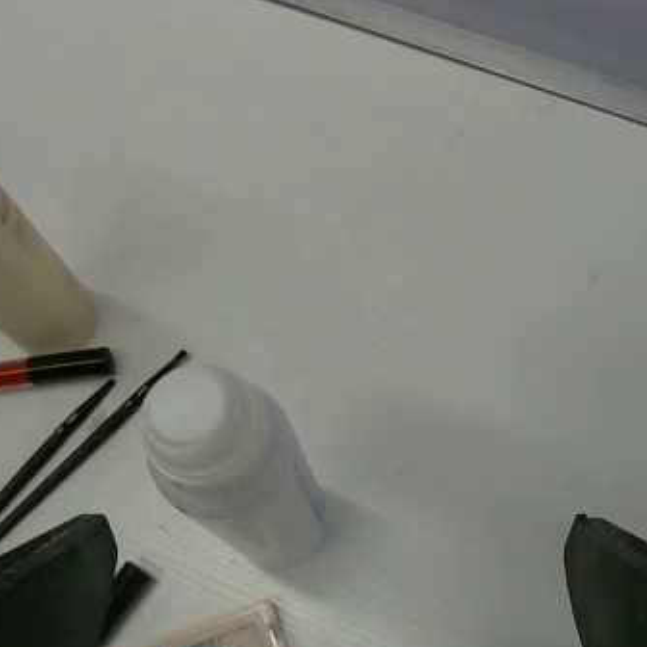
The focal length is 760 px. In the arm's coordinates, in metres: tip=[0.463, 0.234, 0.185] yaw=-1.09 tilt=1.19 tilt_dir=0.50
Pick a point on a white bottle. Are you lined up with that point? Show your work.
White bottle: pixel (230, 465)
Going straight down, the gripper lands at: (368, 618)
Offset right in the picture ≈ -0.030 m
Offset up in the picture ≈ 0.026 m
Picture right, in the arm's axes = (cos(yaw), sin(yaw)) = (cos(-1.09), sin(-1.09)) = (0.462, -0.887)
Picture up, in the arm's axes = (-sin(yaw), cos(yaw)) = (0.887, 0.462)
Move = offset right × picture right + offset up × picture up = -0.030 × (0.462, -0.887) + 0.026 × (0.887, 0.462) = (0.009, 0.039) m
Target = tip + move = (0.463, 0.234) + (0.009, 0.039) = (0.472, 0.273) m
Distance to move = √(0.009² + 0.039²) = 0.040 m
Lined up (within 0.02 m)? 0.040 ≥ 0.02, so no
